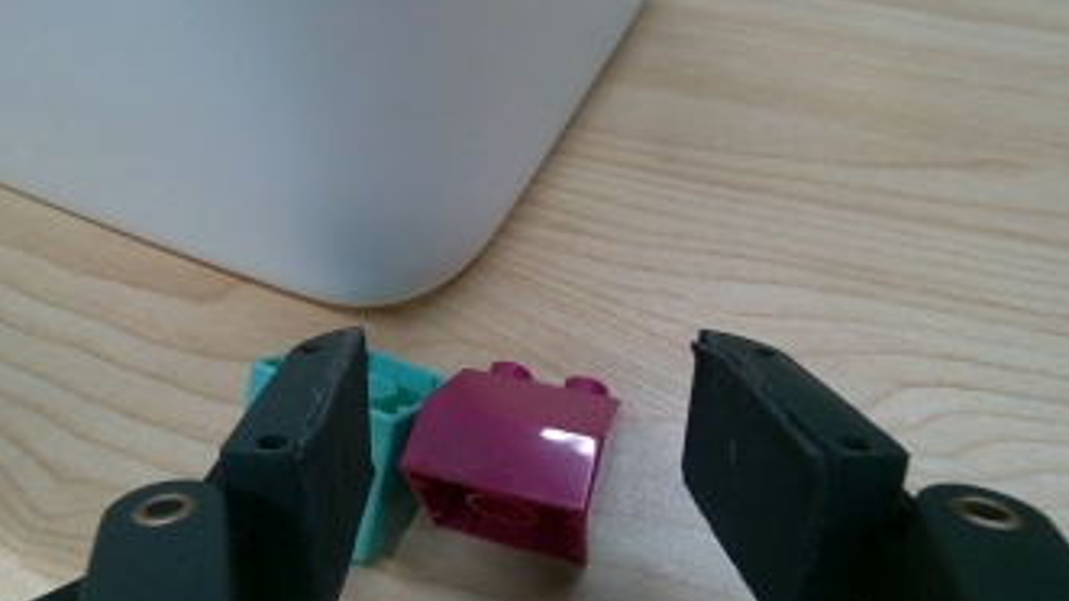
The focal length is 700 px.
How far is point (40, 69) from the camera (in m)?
0.126
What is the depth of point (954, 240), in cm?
16.0
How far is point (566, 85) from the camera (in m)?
0.165
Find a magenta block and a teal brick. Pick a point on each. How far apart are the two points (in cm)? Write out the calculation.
Magenta block: at (511, 434), depth ≈ 10.5 cm
Teal brick: at (405, 382), depth ≈ 13.6 cm
Difference across the image ≈ 2.0 cm
Depth difference = 13.6 − 10.5 = 3.1 cm
Straight-line distance = √(difference across the image² + depth difference²) = √(2.0² + 3.1²) = 3.7 cm
